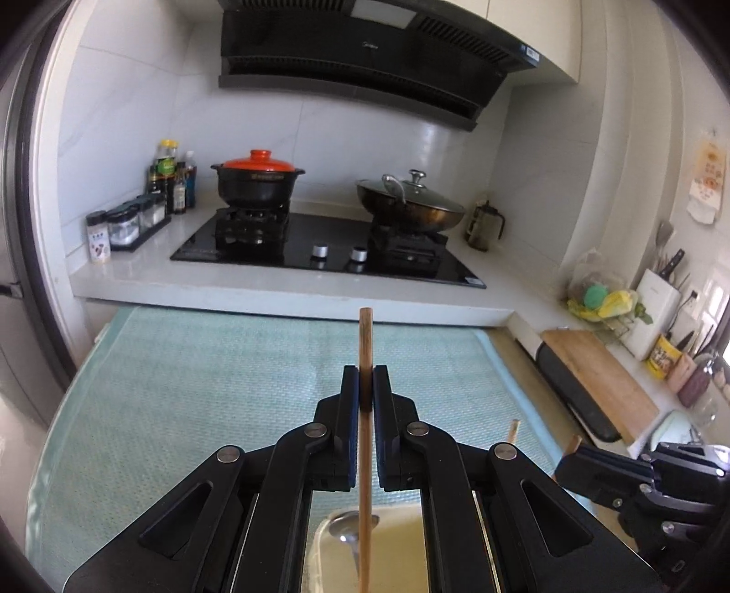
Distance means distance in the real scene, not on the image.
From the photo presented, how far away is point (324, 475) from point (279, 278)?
1.581 feet

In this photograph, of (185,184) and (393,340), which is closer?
(393,340)

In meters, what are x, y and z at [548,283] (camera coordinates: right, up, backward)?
(0.570, 0.059, -0.732)

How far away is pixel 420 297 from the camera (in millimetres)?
559

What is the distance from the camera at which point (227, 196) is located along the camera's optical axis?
605 millimetres

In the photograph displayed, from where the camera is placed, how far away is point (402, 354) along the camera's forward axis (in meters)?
0.481

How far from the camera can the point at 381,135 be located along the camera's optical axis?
0.864 m

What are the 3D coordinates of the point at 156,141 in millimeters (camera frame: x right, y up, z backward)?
(-662, 516, -609)

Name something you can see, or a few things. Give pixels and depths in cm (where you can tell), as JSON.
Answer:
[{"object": "light green mat", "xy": [205, 388], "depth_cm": 33.4}, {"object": "wooden chopstick", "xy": [366, 411], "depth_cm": 11.0}, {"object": "metal spoon", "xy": [349, 529], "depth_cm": 13.4}, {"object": "stove", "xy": [328, 249]}]

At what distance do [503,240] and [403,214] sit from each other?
20.34 inches

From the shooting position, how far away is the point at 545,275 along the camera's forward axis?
2.438 ft

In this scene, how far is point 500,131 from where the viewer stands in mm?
897

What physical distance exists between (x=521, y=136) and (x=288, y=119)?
84.2 centimetres

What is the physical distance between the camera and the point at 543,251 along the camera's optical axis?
75.2 centimetres

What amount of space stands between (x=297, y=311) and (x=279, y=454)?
440 millimetres

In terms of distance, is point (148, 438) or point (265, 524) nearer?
point (265, 524)

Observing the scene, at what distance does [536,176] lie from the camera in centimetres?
76.0

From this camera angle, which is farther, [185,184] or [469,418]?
[185,184]
